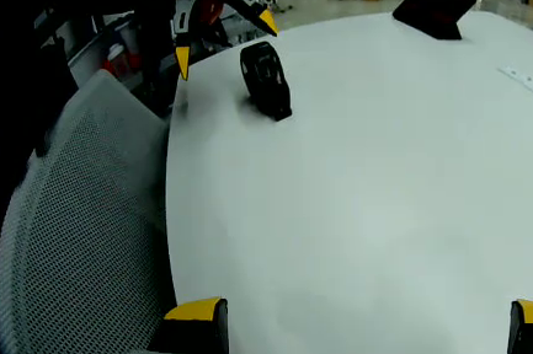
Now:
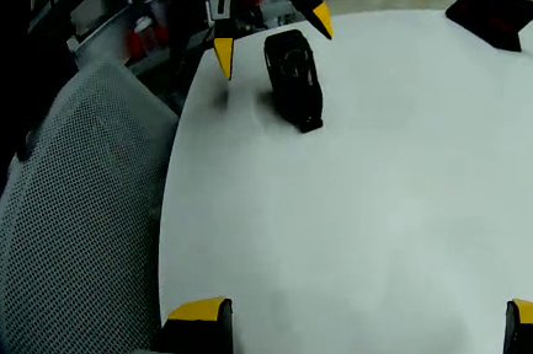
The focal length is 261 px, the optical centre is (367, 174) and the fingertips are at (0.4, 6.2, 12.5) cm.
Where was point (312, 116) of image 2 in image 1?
[283, 108]
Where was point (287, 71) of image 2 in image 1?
[261, 73]
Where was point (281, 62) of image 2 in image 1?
[256, 66]
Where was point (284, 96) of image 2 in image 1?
[260, 94]
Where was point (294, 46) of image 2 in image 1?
[264, 53]
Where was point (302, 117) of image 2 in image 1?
[276, 110]
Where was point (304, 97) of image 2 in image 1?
[276, 94]
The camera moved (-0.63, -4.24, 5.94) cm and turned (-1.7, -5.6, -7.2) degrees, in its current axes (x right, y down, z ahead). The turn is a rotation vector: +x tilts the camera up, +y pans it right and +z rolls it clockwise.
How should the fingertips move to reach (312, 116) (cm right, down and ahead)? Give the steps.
Match in image 1: (283, 108)
Lens distortion: too large to triangulate
Estimated depth ≈ 25.1 cm
Right of the camera ≈ -5.4 cm
Down from the camera ≈ -5.7 cm
From the fingertips = (right, down, depth) − fingertips = (-5.4, -5.7, 25.1) − (0.4, 6.2, 12.5) = (-5.8, -11.9, 12.6) cm
Between the fingers? no
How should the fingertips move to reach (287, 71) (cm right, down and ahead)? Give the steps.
Match in image 1: (261, 73)
Lens distortion: too large to triangulate
Estimated depth ≈ 23.3 cm
Right of the camera ≈ -7.8 cm
Down from the camera ≈ -10.0 cm
From the fingertips = (right, down, depth) − fingertips = (-7.8, -10.0, 23.3) − (0.4, 6.2, 12.5) = (-8.2, -16.2, 10.8) cm
Between the fingers? no
